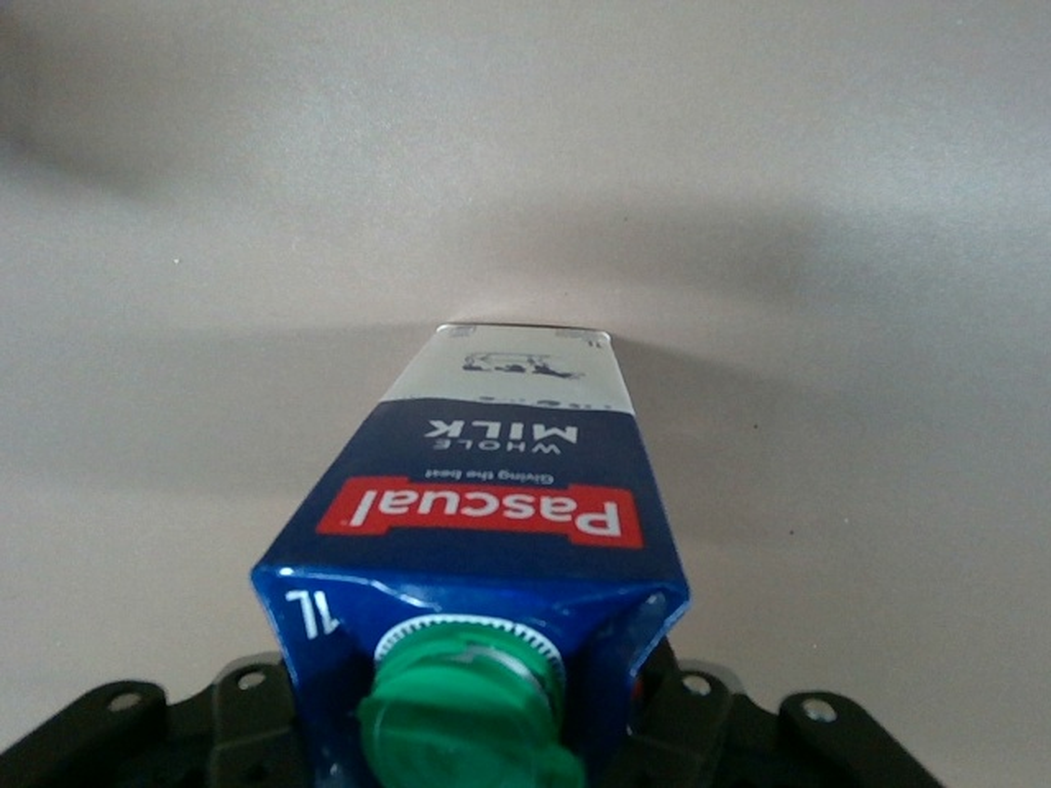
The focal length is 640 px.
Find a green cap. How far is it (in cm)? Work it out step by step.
Pixel: (462, 713)
Endpoints: (360, 705), (562, 705)
Size in the image = 562 - 360 = 202 px
Real size ≈ 3.3 cm
Distance from the camera = focal length · real size / size in the image = 640 · 3.3 / 202 = 10.5 cm
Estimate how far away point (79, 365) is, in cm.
28.5
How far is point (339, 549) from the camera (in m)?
0.105
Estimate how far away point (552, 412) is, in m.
0.178
